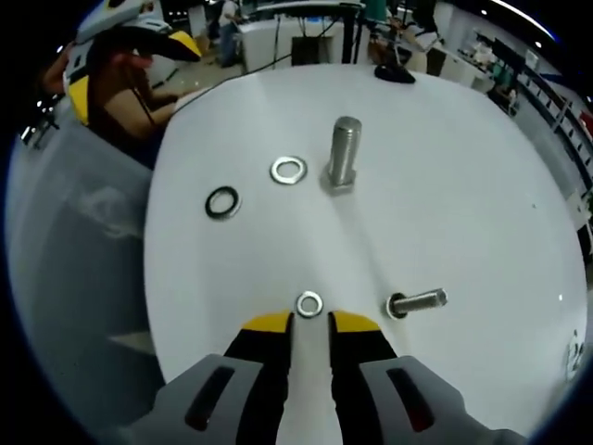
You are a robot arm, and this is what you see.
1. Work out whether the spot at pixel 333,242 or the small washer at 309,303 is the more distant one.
spot at pixel 333,242
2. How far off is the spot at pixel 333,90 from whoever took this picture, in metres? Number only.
0.267
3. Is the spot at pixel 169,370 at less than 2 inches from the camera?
no
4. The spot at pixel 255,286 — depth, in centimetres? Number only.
13.6
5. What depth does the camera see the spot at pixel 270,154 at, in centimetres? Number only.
19.5
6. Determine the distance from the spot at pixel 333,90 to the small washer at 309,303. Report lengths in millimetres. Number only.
314
